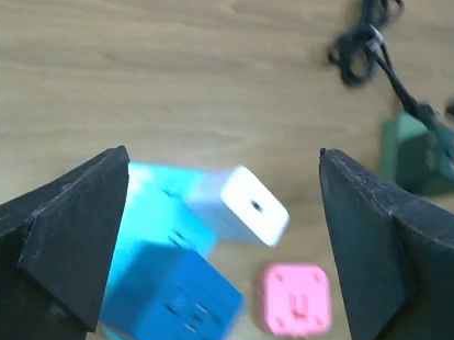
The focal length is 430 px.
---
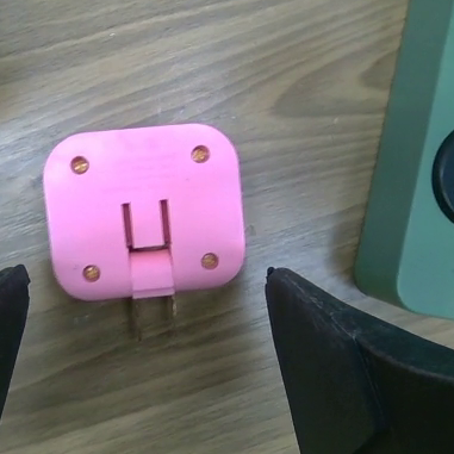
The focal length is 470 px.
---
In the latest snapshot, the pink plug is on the left.
